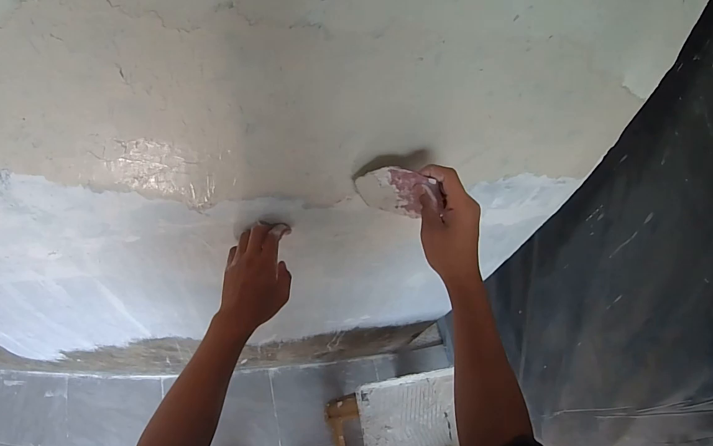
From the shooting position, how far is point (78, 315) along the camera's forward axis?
63.8 cm

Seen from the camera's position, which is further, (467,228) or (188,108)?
(467,228)

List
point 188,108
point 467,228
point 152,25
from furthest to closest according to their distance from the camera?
1. point 467,228
2. point 188,108
3. point 152,25

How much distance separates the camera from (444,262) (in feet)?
1.312

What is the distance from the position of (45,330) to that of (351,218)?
31.79 inches

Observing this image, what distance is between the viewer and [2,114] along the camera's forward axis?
0.773 ft

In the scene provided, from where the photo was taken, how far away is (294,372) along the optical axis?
131.5cm

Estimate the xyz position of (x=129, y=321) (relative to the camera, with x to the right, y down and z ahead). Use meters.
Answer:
(-0.489, 0.217, 0.706)

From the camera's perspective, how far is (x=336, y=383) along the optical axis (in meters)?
1.327

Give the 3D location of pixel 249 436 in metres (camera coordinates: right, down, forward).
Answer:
(-0.350, 0.739, 1.134)

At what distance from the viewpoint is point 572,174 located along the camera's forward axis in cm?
57.2

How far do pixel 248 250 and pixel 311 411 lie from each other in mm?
994

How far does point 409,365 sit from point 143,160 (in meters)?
1.319

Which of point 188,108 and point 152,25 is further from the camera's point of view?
point 188,108

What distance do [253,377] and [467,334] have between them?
3.538ft

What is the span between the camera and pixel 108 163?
340mm

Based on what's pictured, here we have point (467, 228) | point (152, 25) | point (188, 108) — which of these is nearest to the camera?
point (152, 25)

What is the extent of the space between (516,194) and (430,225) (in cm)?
25.9

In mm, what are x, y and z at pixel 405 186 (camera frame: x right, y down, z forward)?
(57, -42, 439)

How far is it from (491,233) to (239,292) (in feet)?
1.523

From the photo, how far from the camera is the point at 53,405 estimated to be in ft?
3.200

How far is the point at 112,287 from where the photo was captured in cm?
56.3
